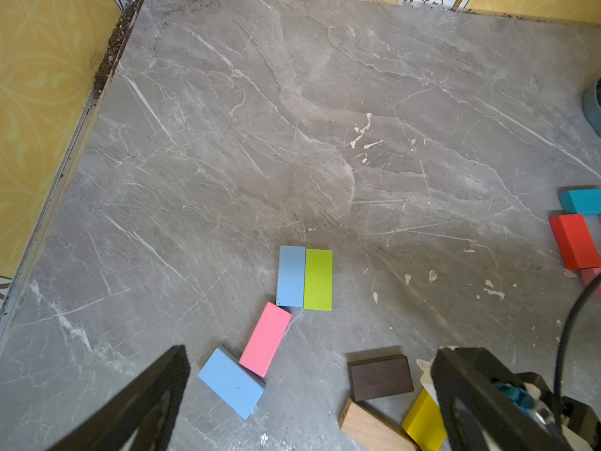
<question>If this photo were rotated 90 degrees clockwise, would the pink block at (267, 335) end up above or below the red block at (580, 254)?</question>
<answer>above</answer>
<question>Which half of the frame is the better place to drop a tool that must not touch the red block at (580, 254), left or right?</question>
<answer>left</answer>
